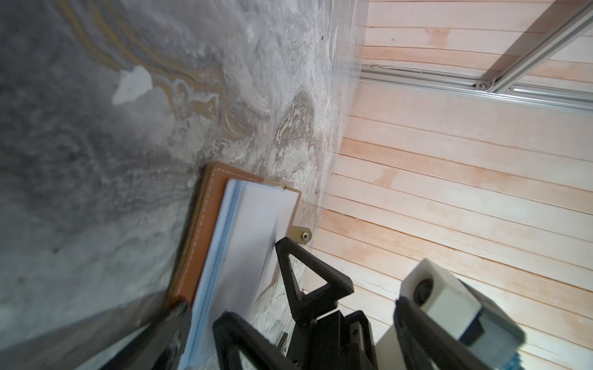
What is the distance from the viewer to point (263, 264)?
18.5 cm

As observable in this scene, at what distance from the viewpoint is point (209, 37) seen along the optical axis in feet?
0.25

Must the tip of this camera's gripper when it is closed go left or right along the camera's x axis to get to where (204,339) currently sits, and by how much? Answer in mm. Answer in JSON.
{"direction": "left", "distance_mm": 46}

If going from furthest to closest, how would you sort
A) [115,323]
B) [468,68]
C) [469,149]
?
[469,149], [468,68], [115,323]

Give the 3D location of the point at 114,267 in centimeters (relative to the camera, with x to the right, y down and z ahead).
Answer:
(-5.5, 2.2, 6.5)

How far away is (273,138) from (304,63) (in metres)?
0.07

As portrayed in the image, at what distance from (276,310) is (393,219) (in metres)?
0.51

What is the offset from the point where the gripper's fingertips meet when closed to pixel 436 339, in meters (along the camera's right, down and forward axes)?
(0.048, -0.006, -0.027)

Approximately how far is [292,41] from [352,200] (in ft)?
2.04

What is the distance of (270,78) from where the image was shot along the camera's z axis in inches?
4.95

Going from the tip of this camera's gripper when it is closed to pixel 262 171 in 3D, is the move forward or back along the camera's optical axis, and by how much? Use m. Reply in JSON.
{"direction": "forward", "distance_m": 0.055}

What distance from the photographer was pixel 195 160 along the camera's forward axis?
0.09 meters

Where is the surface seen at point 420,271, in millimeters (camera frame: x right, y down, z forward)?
(83, 48, 132)

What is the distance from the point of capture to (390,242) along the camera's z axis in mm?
680

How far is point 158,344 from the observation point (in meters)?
0.07

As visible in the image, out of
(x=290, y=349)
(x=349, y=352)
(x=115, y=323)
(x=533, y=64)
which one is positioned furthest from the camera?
(x=533, y=64)

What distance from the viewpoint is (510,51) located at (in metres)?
0.50

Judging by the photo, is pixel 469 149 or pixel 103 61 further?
pixel 469 149

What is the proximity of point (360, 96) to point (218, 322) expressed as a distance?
2.487 ft

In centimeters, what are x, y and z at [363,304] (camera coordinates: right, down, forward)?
(24.6, 35.7, 69.7)

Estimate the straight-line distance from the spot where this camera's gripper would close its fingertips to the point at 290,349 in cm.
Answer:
11.2

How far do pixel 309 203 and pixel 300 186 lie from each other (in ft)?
0.33

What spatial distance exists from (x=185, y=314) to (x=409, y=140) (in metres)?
0.75

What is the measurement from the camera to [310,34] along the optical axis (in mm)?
169

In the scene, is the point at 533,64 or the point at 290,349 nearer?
the point at 290,349

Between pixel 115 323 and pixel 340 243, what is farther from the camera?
pixel 340 243

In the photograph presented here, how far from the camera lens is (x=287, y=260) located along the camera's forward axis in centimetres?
19.8
